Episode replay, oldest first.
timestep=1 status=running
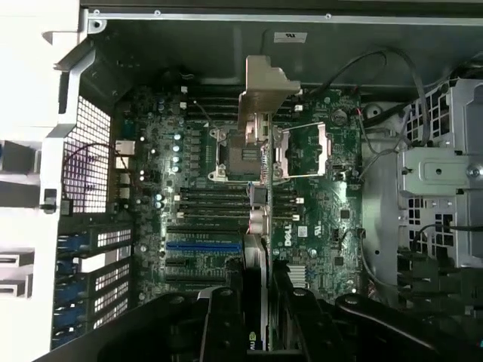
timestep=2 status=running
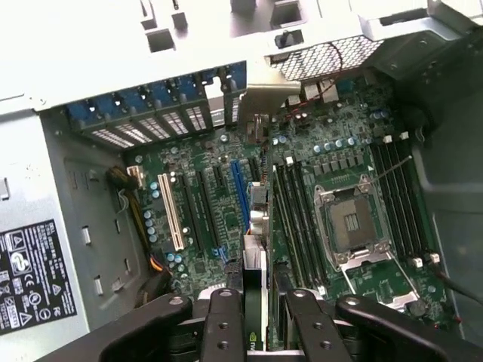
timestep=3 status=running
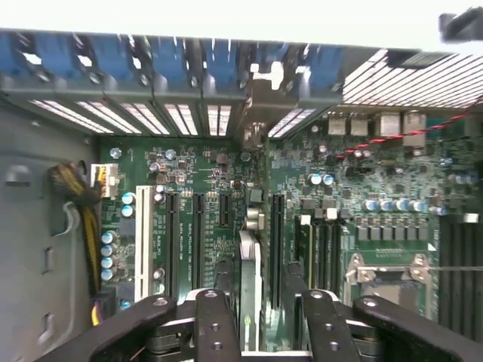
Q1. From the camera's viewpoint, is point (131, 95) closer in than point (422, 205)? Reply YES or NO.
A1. YES

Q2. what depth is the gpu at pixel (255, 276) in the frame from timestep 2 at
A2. The gpu at pixel (255, 276) in the frame from timestep 2 sits 14.0 cm from the camera.

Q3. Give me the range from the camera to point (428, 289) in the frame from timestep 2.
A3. Point (428, 289) in the frame from timestep 2 sits 34.4 cm from the camera.

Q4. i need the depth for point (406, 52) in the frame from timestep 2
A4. The photo places point (406, 52) in the frame from timestep 2 at a depth of 25.9 cm.

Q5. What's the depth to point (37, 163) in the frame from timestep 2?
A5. The estimated depth of point (37, 163) in the frame from timestep 2 from the camera is 19.4 cm.

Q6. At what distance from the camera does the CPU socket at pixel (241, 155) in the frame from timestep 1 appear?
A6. The camera's distance to the CPU socket at pixel (241, 155) in the frame from timestep 1 comes out to 37.7 cm.

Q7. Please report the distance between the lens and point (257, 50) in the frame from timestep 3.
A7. The distance between the lens and point (257, 50) in the frame from timestep 3 is 12.0 cm.

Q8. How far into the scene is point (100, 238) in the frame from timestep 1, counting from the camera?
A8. The camera sees point (100, 238) in the frame from timestep 1 at a depth of 28.2 cm.

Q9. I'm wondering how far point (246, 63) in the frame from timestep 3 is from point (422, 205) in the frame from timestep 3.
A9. The direct distance between point (422, 205) in the frame from timestep 3 and point (246, 63) in the frame from timestep 3 works out to 20.3 cm.

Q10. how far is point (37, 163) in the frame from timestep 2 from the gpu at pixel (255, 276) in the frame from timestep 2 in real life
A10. The gpu at pixel (255, 276) in the frame from timestep 2 and point (37, 163) in the frame from timestep 2 are 16.2 cm apart.

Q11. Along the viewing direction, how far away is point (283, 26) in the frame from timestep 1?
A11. The estimated depth of point (283, 26) in the frame from timestep 1 from the camera is 25.8 cm.

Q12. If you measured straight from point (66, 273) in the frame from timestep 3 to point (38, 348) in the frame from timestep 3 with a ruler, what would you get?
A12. The direct distance between point (66, 273) in the frame from timestep 3 and point (38, 348) in the frame from timestep 3 works out to 4.4 cm.

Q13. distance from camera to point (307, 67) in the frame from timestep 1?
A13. Point (307, 67) in the frame from timestep 1 has a depth from the camera of 33.9 cm.

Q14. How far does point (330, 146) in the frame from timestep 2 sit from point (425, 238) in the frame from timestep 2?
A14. As the crow flies, point (425, 238) in the frame from timestep 2 to point (330, 146) in the frame from timestep 2 is 15.3 cm.

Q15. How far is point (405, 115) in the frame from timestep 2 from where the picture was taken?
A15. The scene depth at point (405, 115) in the frame from timestep 2 is 34.4 cm.

